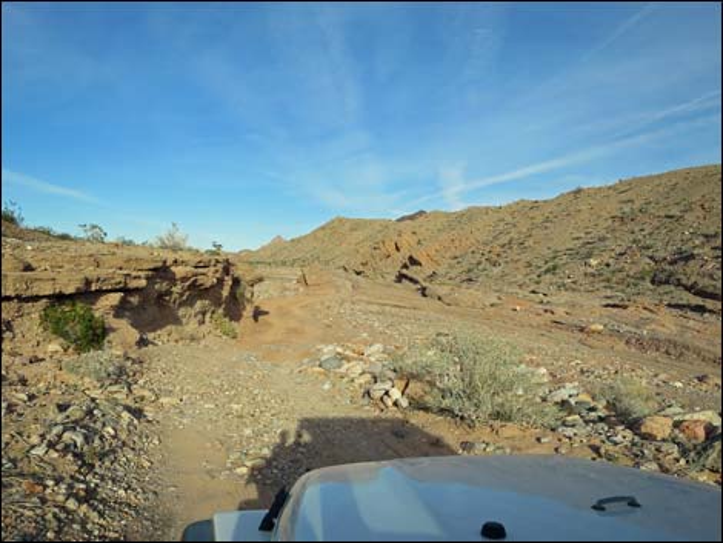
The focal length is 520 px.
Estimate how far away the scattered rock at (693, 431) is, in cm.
593.4
